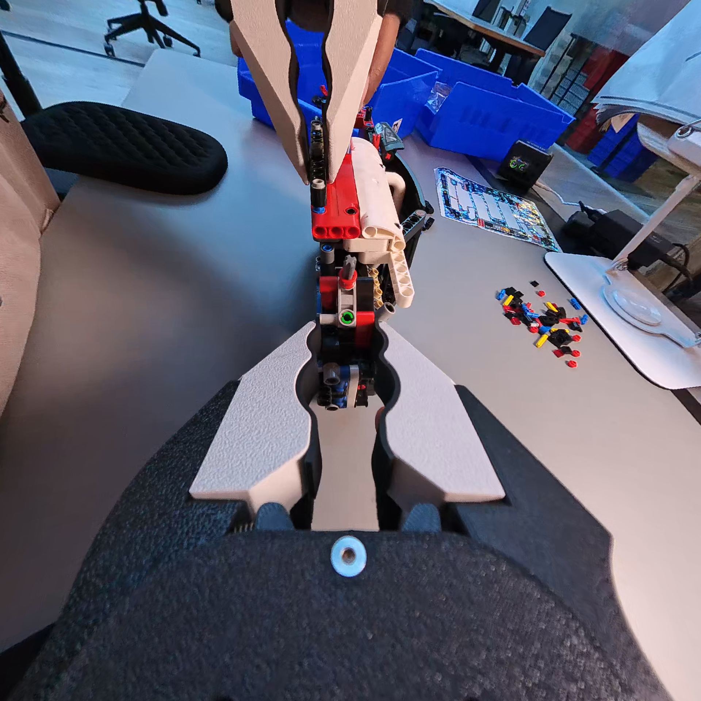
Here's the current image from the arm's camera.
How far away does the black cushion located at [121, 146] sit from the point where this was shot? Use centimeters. 29.4
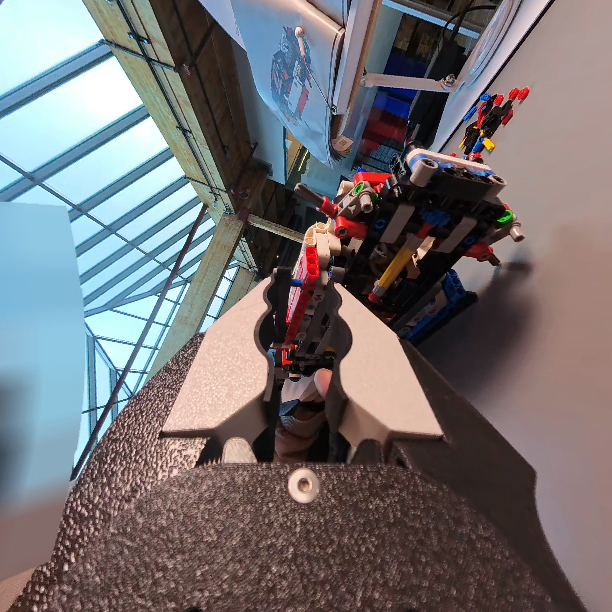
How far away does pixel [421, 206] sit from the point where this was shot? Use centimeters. 11.2
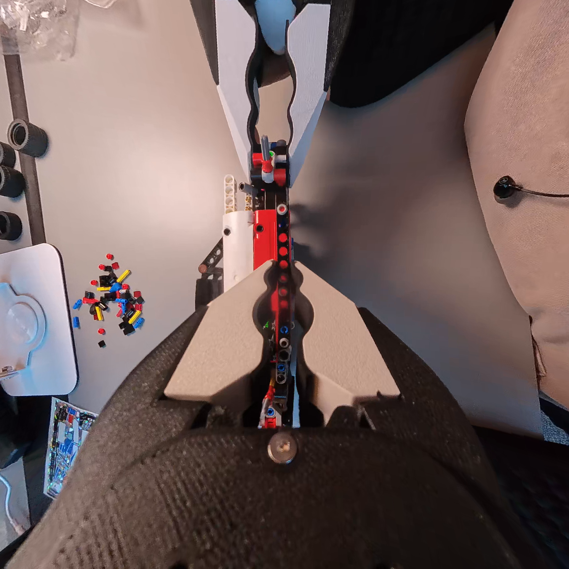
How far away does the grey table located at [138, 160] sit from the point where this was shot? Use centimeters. 31.2
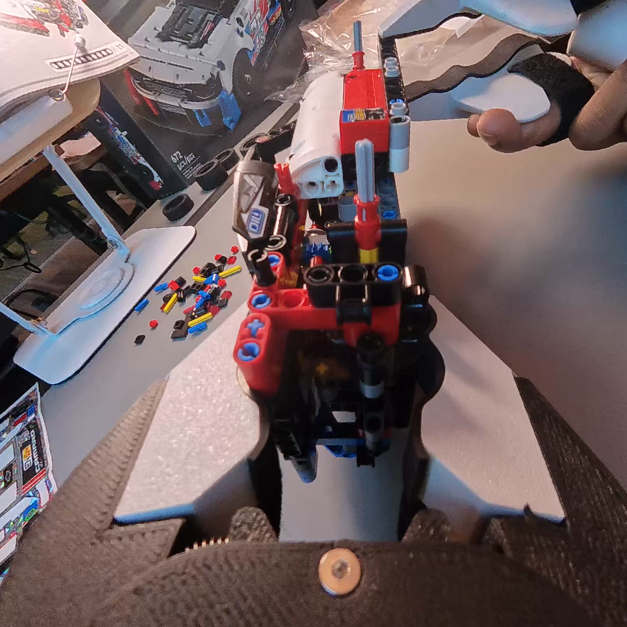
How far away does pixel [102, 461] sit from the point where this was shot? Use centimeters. 7.2
